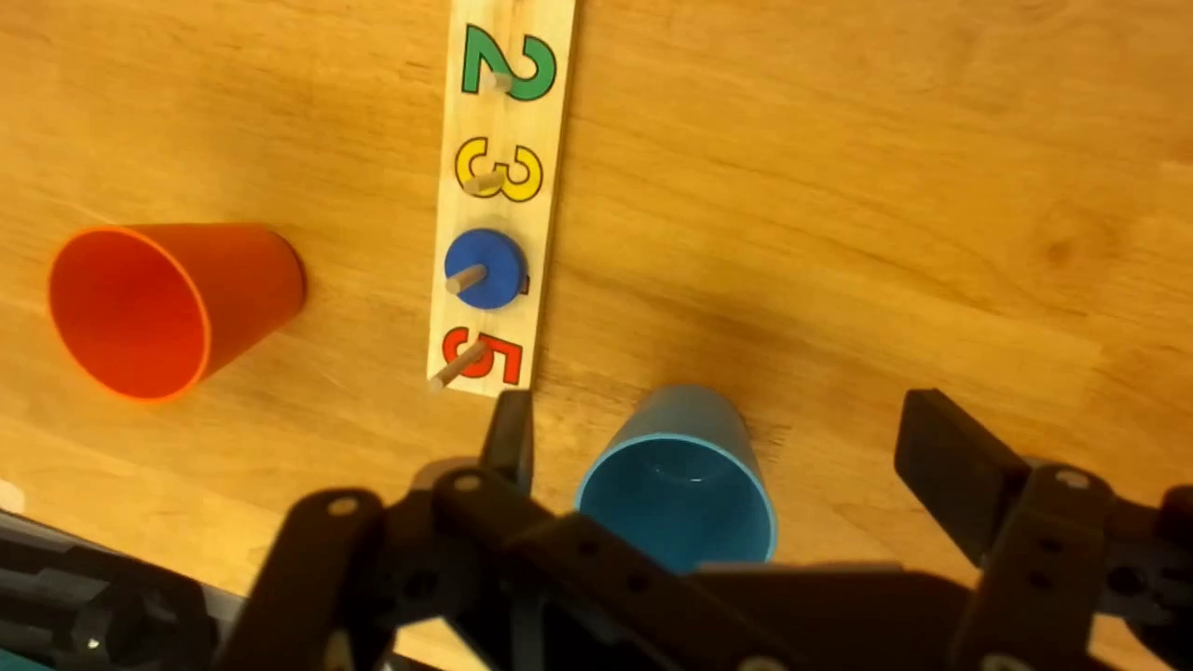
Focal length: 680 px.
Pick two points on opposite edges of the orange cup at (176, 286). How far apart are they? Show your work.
True size ≈ 7.4 cm
Edge pixels: (176, 225), (176, 396)
Size in the image = 396 - 225 = 171 px
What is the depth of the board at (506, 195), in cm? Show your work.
True size ≈ 5.5 cm
Edge pixels: (439, 188), (554, 200)
Size in the image = √((554 - 439)² + (200 - 188)²) = 116 px
Depth = focal length × true size / size in the image = 680 × 5.5 / 116 = 32.2 cm
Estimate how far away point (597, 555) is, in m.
0.088
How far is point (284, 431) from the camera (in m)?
0.391
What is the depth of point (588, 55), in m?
0.300
